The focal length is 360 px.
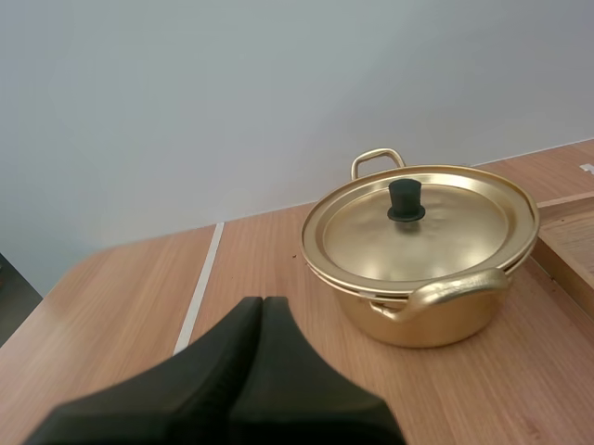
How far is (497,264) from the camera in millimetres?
205

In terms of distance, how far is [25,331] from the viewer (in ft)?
1.31

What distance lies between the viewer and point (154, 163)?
1.503ft

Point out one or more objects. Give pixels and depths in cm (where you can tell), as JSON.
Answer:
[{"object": "pot", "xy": [422, 279]}, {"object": "black knob", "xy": [406, 198], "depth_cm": 26.0}]

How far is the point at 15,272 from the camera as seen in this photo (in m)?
0.55

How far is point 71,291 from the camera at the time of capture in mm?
448

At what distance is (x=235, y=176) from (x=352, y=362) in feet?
0.95

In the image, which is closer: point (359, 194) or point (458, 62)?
point (359, 194)

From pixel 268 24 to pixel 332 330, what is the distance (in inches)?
12.31

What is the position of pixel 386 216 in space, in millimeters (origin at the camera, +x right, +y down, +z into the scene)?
(64, -4, 278)

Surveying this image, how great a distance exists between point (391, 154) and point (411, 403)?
0.22 meters

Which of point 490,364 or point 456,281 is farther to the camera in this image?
point 490,364

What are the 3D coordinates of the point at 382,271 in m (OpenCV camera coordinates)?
(0.051, 0.032, 0.233)

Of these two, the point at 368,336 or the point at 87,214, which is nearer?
the point at 368,336

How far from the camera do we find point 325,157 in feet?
1.51

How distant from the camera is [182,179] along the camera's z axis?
47.2cm

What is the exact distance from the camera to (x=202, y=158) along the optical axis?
1.498ft

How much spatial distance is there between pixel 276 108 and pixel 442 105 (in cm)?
19.7
